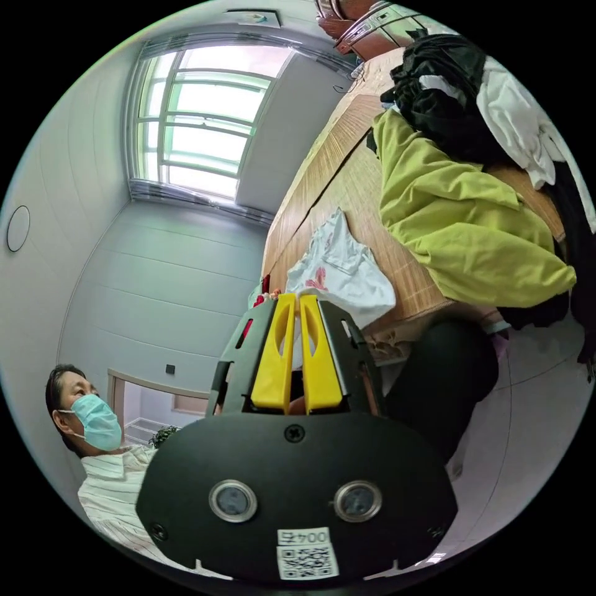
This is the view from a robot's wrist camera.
Is pixel <266, 158> nearer the camera than pixel <165, 385>, or is it the reverse? The nearer one is pixel <165, 385>.
Quick sanity check: pixel <205, 201> more than 4 feet out from the camera? Reply YES or NO. YES
distance camera pixel <410, 219> Looks like 0.8 feet.
Tell me the distance from the camera to pixel <176, 318>. 5.9 feet, roughly.
